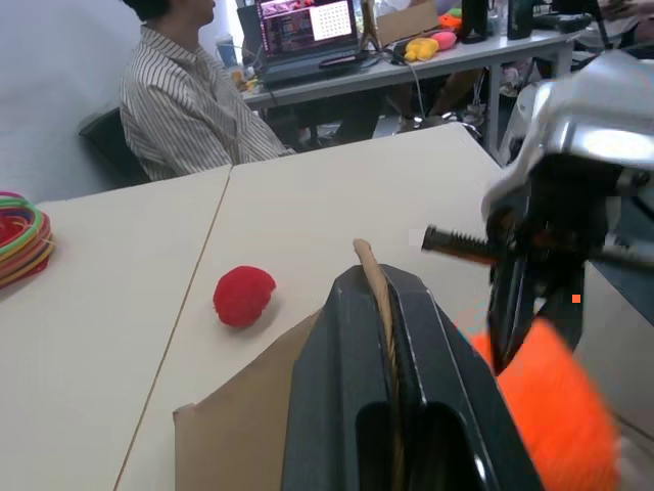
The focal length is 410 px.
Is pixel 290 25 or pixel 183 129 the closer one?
pixel 183 129

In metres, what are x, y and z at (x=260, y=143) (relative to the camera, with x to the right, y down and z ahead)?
(-0.169, -0.261, 1.015)

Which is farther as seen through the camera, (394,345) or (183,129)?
(183,129)

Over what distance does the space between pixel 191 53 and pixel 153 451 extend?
86.0 cm

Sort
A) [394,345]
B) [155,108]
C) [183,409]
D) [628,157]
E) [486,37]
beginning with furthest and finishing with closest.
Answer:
1. [486,37]
2. [155,108]
3. [183,409]
4. [628,157]
5. [394,345]

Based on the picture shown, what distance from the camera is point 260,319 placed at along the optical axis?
1.289ft

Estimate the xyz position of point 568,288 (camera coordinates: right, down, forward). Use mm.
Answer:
(104, 18, 172)

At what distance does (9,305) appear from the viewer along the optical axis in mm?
491

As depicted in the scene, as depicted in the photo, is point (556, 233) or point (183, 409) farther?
point (183, 409)

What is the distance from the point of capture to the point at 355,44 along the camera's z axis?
4.019 ft

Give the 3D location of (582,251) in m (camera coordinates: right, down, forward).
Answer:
(0.110, 0.002, 0.172)

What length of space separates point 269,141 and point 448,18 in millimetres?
654

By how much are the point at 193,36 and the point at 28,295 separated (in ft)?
2.265

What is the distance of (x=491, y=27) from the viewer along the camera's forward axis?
1161 millimetres

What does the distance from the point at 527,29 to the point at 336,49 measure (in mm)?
536

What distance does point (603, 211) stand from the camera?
6.25 inches

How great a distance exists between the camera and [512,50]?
42.21 inches

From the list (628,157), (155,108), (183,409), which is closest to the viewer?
(628,157)

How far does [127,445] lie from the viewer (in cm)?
30.0

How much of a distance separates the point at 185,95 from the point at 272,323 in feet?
2.173

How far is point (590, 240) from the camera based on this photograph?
0.169m

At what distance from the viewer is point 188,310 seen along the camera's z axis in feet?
1.401

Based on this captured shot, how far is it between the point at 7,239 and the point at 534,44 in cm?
125.1
